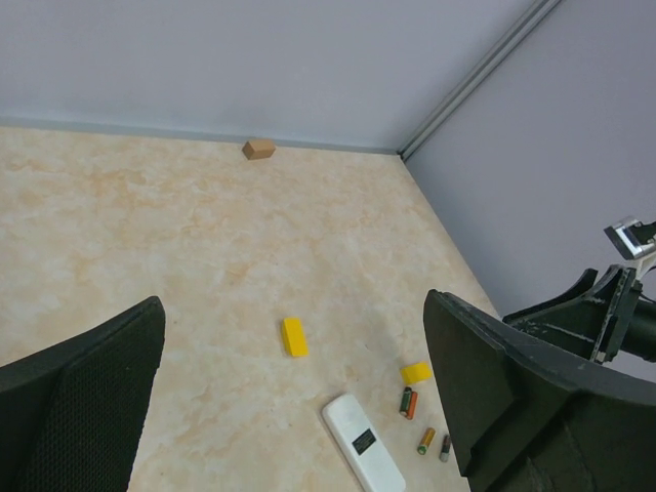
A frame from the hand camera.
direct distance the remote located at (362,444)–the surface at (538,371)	51cm
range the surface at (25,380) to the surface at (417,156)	109cm
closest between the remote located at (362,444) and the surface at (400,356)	the remote located at (362,444)
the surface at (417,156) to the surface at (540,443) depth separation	101cm
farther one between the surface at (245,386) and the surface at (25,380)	the surface at (245,386)
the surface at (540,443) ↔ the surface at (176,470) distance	44cm
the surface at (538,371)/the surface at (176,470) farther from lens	the surface at (176,470)
